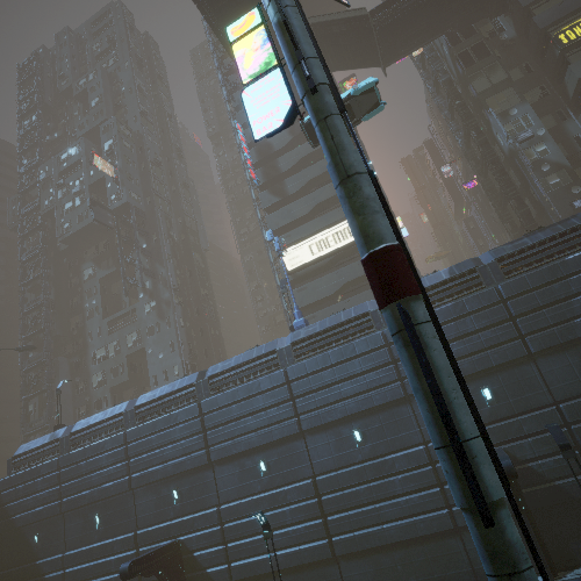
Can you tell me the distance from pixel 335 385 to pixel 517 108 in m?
28.7

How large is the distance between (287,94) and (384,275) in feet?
20.4

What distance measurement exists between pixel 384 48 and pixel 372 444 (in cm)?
3417

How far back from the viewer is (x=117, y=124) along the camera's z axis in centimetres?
5476

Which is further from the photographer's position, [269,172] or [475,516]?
[269,172]

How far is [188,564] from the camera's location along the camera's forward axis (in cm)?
2026

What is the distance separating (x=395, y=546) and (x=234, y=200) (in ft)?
236

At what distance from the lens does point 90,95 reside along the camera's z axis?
204 feet

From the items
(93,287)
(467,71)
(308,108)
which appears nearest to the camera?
(308,108)

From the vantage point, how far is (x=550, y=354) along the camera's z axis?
1588cm

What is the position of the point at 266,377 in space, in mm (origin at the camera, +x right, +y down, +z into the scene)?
(-1284, 5061, 21442)

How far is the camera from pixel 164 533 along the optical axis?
2141 cm

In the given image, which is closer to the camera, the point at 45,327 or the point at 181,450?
the point at 181,450

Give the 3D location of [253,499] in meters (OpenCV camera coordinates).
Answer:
(-1.90, 11.30, 19.72)

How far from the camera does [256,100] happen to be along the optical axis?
1060cm

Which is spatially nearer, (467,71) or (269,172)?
(467,71)

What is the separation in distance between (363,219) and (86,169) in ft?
189

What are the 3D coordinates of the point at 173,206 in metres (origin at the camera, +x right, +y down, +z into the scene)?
(-17.32, -12.53, 58.62)

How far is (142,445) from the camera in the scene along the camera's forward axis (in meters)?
23.8

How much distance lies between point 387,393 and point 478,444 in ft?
43.6

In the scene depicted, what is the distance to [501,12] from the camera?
109 feet

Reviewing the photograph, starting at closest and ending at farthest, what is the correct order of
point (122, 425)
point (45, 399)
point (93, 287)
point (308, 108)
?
point (308, 108) < point (122, 425) < point (45, 399) < point (93, 287)

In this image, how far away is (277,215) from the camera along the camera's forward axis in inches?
1537
